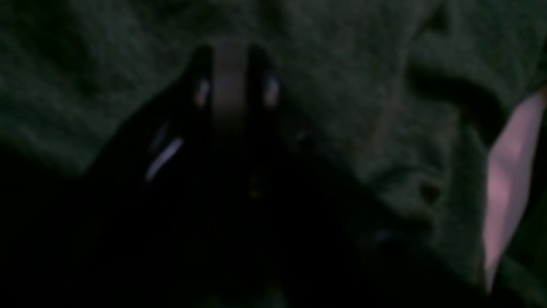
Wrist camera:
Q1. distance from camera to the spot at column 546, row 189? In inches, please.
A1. I'd say 7.9 in.

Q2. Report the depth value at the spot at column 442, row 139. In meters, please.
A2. 0.157 m or so.

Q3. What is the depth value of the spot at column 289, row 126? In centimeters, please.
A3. The spot at column 289, row 126 sits about 8.6 cm away.

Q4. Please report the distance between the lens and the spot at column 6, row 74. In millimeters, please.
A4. I'd say 91 mm.

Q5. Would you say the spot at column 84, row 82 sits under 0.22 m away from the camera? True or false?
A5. true

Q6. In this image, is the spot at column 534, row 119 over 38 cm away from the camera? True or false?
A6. false

